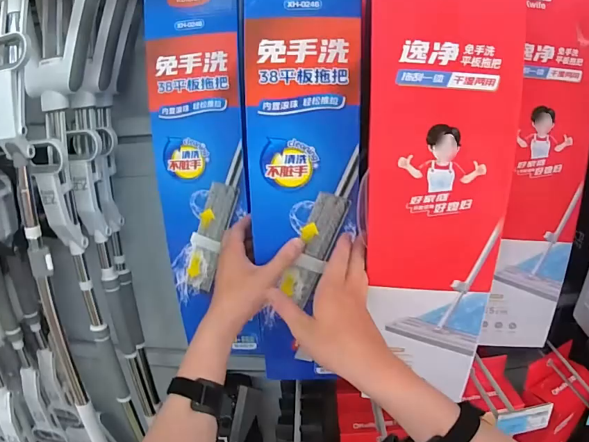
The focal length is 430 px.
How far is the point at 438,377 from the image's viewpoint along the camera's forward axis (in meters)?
0.82

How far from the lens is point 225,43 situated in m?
0.50

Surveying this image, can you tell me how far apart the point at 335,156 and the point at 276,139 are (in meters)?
0.07

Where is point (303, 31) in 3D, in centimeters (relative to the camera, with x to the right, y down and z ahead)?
(0.7, -19.8, 41.7)

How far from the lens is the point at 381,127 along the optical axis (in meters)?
0.39

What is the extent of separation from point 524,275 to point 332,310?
0.35 metres

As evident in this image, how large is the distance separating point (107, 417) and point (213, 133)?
2.555ft

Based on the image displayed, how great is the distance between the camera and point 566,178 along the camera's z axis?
1.575 feet

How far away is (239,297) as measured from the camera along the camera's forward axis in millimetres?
466

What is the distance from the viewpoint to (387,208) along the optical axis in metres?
0.42

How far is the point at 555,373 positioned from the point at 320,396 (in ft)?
1.53

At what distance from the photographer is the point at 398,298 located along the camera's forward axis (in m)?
0.47

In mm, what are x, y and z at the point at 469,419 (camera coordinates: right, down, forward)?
(143, 172, 312)

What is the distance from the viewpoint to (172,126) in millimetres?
547

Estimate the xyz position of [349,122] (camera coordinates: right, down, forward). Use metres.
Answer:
(0.059, -0.107, 0.454)

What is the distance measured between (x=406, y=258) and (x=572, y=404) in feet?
1.72

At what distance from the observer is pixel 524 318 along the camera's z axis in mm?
589
